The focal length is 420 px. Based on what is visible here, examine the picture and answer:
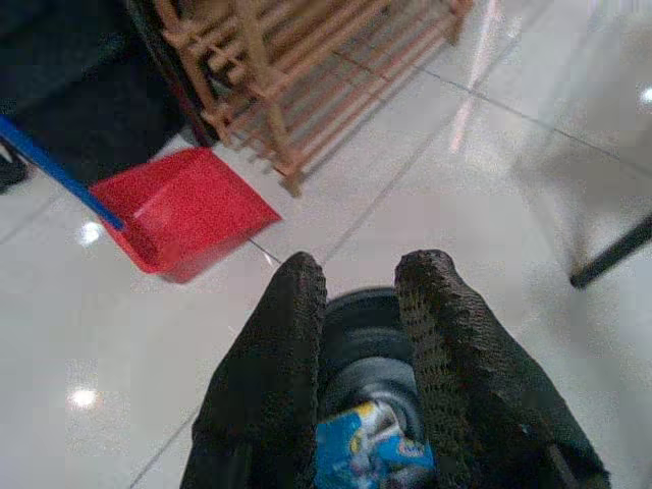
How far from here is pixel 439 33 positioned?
2.899 ft

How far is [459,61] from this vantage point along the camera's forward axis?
0.854 metres

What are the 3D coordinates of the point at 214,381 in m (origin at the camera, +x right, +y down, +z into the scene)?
(-0.019, 0.022, 0.067)

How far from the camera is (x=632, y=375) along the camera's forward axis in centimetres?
57.1

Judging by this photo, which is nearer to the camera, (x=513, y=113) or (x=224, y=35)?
(x=224, y=35)

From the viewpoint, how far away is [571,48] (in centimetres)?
85.1

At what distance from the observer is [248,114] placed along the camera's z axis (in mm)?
785

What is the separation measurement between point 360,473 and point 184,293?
0.407 metres

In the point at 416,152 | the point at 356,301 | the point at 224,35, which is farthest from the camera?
the point at 416,152

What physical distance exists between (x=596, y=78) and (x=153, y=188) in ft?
2.931

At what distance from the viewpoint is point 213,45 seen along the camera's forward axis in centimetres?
59.2

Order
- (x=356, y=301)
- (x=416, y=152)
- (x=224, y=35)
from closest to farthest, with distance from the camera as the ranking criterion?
(x=356, y=301) < (x=224, y=35) < (x=416, y=152)

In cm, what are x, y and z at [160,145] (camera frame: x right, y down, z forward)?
(-35.0, -20.9, 85.3)

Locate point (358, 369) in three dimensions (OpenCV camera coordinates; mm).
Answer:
(39, 167, 560)

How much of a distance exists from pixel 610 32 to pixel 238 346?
1.097 meters

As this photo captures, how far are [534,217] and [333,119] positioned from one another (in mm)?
405

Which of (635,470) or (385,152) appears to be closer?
(635,470)

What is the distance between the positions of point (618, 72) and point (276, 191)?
2.362 ft

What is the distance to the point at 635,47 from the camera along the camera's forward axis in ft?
2.766

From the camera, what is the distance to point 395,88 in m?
0.842

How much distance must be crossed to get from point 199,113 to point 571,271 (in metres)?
0.704

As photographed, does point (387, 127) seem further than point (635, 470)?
Yes

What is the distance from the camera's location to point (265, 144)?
755mm
